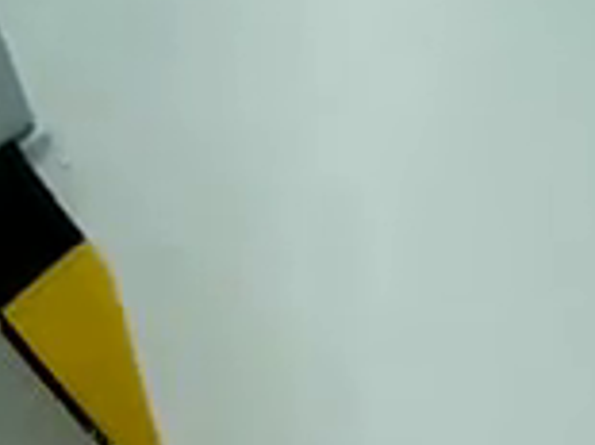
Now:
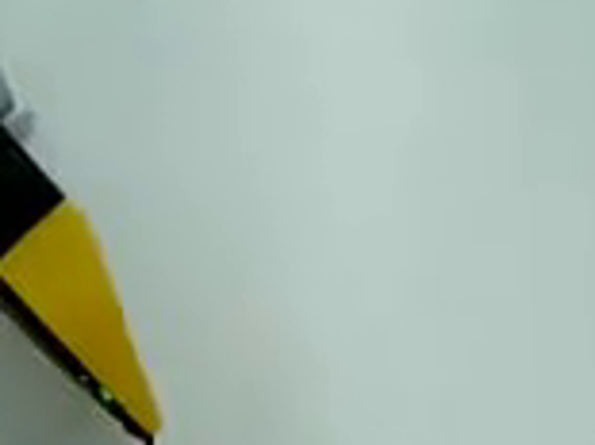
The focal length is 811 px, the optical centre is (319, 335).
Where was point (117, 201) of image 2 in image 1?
[135, 222]
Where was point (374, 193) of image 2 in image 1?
[415, 223]
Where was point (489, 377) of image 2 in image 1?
[517, 435]
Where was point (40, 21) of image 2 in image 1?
out of view
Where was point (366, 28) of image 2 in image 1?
[420, 35]
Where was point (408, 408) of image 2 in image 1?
out of view
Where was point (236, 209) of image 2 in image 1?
[268, 228]
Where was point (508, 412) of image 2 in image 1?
out of view
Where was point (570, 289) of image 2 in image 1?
out of view
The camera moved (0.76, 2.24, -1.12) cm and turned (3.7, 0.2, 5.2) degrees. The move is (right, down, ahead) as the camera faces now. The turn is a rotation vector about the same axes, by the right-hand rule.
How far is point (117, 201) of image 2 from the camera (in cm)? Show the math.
Same point in image 1: (135, 222)
Lens distortion: too large to triangulate
Estimated depth ≈ 22.4 cm
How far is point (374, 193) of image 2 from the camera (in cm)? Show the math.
Same point in image 1: (415, 223)
Lens distortion: small
Corrected for the turn = (415, 223) rotated by (-3.7, -0.2, -5.2) degrees = (403, 268)
Parallax in y = 268 − 193 = 75 px
Pixels from centre = 268 − 335 = -67 px
Depth = (focal length × move down − pixels from centre × move ahead) ÷ parallax = (811 × 2.24 − (-67) × (-1.12)) ÷ 75 = (1816.64 − 75.04) ÷ 75 = 1741.6 ÷ 75 = 23.2 cm
